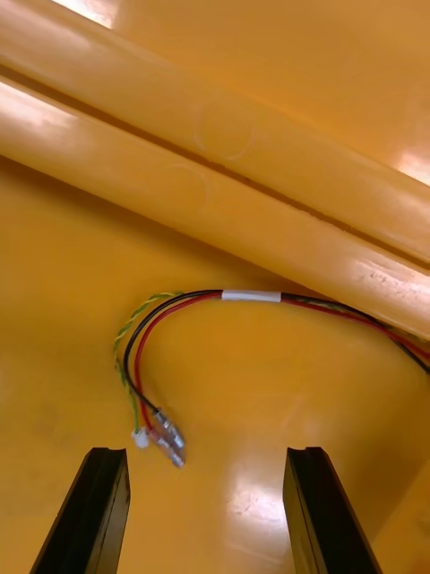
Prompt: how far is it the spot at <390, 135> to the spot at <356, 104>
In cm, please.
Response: 1.8 cm.

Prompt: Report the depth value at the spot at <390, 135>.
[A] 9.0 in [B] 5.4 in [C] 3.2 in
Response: [B]

